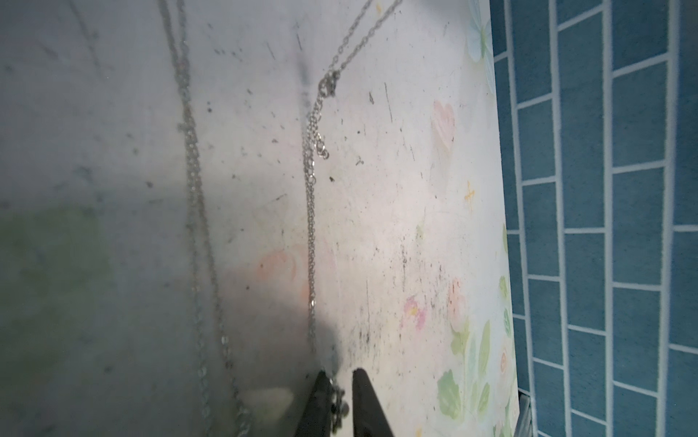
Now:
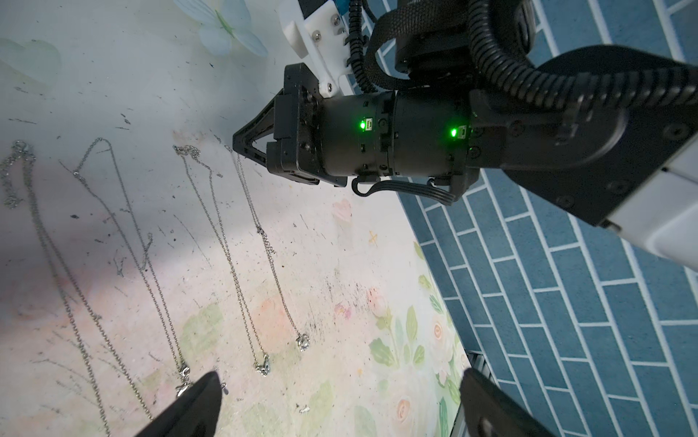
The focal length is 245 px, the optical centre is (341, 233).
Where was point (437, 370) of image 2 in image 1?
[495, 420]
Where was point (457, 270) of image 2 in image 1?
[538, 281]
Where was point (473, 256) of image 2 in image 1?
[578, 269]
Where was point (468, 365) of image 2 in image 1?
[518, 411]
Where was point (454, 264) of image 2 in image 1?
[537, 272]
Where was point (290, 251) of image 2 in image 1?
[353, 151]
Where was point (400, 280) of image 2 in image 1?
[484, 278]
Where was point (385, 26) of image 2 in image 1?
moved
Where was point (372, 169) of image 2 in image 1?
moved
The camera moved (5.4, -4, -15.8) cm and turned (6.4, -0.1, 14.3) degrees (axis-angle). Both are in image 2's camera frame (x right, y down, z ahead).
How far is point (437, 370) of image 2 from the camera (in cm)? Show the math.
In image 1: (495, 420)
Lens distortion: small, but non-square pixels can throw off triangulation
Estimated depth ≈ 40.0 cm
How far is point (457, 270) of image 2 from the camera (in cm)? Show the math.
In image 1: (538, 281)
Lens distortion: small
Corrected for the turn = (538, 281) rotated by (-6.4, 0.1, -14.3) degrees = (551, 258)
Shift in x = 551 - 457 = 94 px
Pixels from centre = 551 - 341 = 210 px
Depth = (focal length × move right - pixels from centre × move ahead) / shift = (245 × 5.4 - 210 × (-15.8)) / 94 = (1323 - (-3318)) / 94 = 4641 / 94 = 49.4 cm
